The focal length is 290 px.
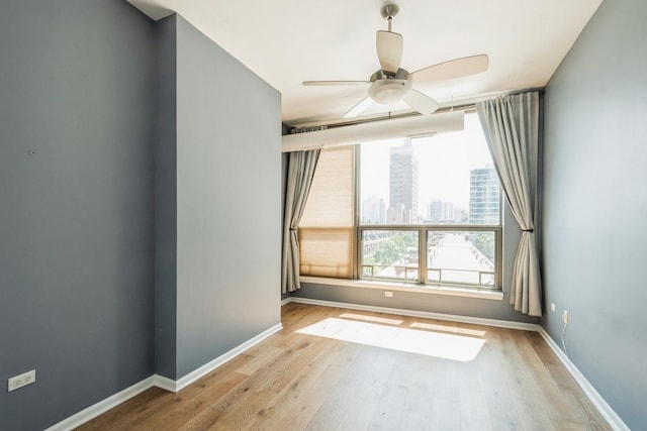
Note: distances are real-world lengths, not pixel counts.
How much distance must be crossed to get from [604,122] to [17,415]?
159 inches

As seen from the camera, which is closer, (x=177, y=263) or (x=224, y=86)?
(x=177, y=263)

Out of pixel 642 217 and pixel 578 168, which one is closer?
pixel 642 217

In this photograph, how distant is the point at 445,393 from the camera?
220 cm

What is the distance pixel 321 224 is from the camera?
15.1 ft

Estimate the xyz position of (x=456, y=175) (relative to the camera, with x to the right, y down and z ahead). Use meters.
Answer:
(1.79, -0.54, 3.90)

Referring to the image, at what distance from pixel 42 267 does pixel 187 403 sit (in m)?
1.29

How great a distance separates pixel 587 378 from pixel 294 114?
13.7ft

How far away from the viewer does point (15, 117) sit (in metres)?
1.58

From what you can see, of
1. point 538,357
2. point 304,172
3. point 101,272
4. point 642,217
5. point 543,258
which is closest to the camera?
point 642,217

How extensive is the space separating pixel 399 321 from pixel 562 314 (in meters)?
1.69

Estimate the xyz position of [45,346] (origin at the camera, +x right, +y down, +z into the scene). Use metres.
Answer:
(-1.62, 0.77, 1.69)

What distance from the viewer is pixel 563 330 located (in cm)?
269

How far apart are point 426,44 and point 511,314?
10.5ft

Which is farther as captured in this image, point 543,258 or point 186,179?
point 543,258

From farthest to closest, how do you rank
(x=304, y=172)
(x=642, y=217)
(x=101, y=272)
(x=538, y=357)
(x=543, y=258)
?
(x=304, y=172)
(x=543, y=258)
(x=538, y=357)
(x=101, y=272)
(x=642, y=217)

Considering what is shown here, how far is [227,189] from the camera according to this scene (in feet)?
8.98

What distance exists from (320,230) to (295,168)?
1.07 meters

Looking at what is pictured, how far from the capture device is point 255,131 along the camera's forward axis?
310 cm

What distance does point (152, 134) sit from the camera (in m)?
2.29

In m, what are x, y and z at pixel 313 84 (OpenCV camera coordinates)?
(-0.08, -1.06, 2.34)

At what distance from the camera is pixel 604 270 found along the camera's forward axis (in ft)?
6.56

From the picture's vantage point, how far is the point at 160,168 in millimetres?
2291
